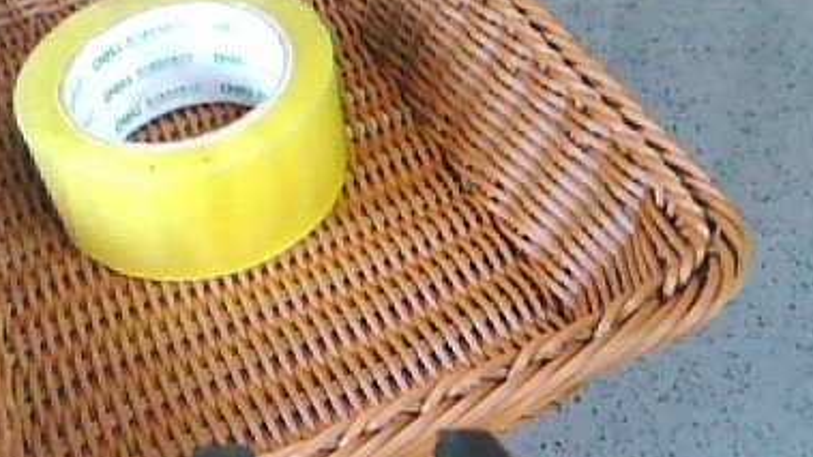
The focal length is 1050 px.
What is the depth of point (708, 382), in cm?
32.3
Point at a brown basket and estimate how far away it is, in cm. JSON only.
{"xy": [16, 397], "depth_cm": 33.2}
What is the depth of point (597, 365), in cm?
25.2
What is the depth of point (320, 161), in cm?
35.4
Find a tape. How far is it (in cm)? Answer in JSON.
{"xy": [207, 204], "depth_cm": 33.1}
